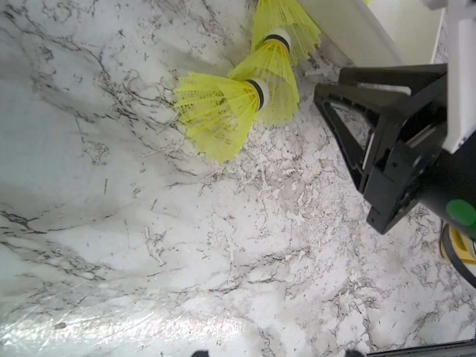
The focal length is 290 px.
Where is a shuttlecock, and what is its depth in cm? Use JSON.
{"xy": [218, 104], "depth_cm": 22.2}
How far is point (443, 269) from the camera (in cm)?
54.2
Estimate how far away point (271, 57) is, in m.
0.240
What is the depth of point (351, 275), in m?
0.375
